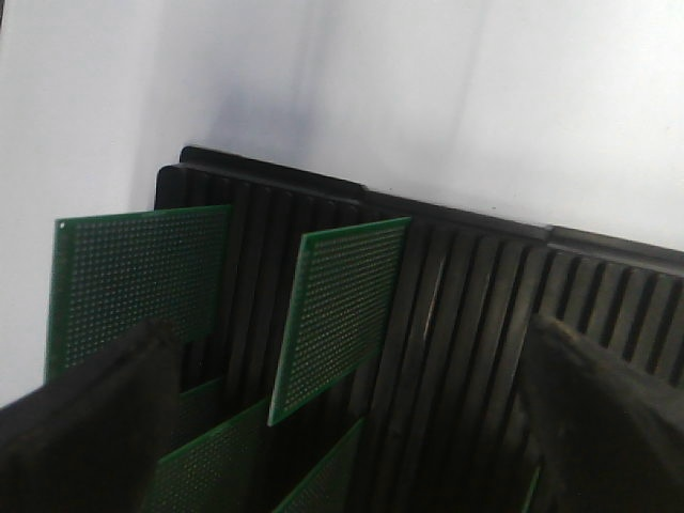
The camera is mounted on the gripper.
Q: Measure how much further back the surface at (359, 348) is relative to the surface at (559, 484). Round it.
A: 11 centimeters.
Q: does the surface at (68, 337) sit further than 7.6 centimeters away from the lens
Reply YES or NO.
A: YES.
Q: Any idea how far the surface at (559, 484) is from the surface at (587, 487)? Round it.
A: 1 centimeter.
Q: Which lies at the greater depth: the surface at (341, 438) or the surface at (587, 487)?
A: The surface at (341, 438).
